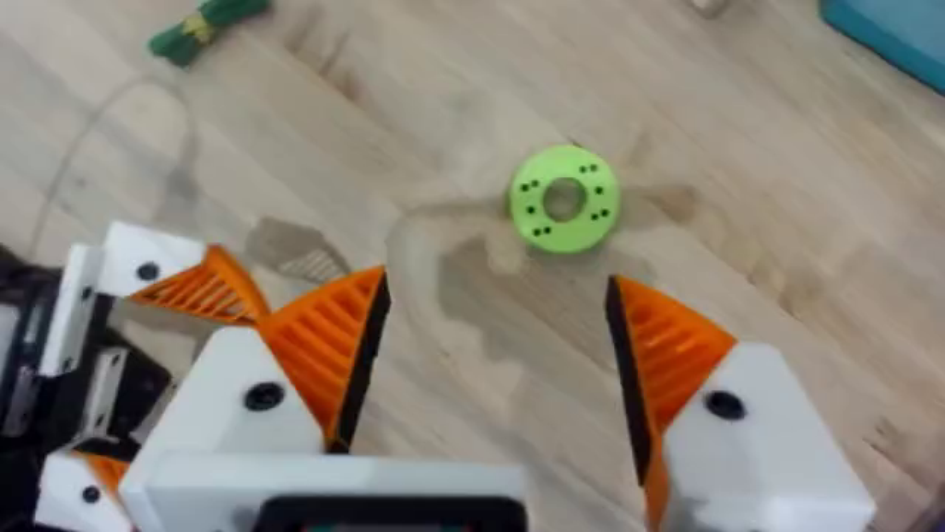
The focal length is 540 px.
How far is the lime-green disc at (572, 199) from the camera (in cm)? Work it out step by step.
Physical size ≈ 8.9 cm
Opposite edges: (510, 199), (619, 199)
Apparent size = 619 - 510 = 109 px
Depth = focal length * physical size / apparent size = 540 * 8.9 / 109 = 44.1 cm
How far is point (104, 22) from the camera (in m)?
0.459
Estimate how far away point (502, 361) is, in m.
0.474
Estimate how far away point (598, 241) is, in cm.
46.3
